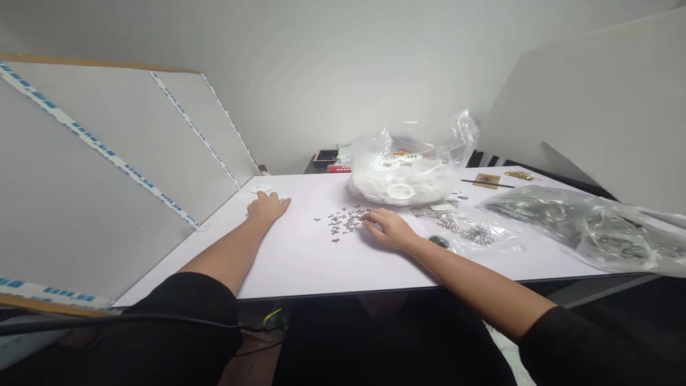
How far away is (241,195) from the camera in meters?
0.667

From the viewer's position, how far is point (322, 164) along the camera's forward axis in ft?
3.729

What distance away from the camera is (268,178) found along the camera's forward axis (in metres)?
0.795

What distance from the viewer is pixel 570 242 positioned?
0.365 meters

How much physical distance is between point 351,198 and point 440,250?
1.074ft

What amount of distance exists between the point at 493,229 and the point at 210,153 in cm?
79.9

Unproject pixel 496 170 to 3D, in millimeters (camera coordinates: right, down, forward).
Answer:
(675, -133, 742)

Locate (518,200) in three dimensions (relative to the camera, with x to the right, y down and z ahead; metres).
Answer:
(0.473, 0.026, 0.451)

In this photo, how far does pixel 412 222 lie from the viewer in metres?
0.459

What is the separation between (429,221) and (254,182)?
0.680 m

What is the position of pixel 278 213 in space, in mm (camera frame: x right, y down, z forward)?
(-179, 75, 519)

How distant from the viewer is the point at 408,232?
0.349m

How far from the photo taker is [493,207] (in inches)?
18.93

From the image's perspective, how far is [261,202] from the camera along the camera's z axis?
51.7 centimetres

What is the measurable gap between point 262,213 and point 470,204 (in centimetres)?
59.5

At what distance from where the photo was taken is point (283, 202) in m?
0.560

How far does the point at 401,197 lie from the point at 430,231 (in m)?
0.132
